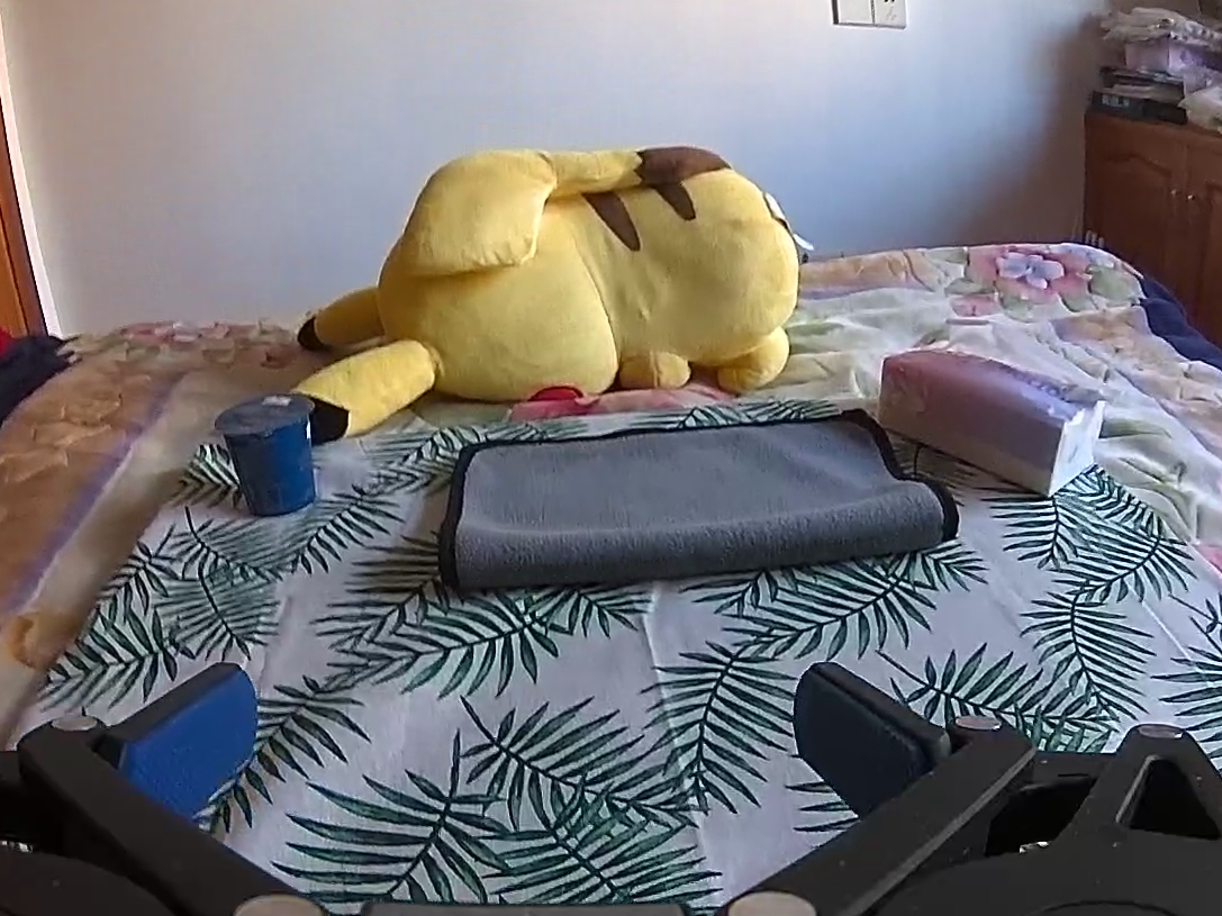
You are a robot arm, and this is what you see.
Is the yellow plush toy sitting left or right of the small blue cup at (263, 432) in the photo?
right
Suppose the fingers open to 0.03 m. Is the small blue cup narrow enough to slip between them? Reply YES or NO.
NO
For moving the yellow plush toy to the small blue cup, state the direction in the image: up or down.
down
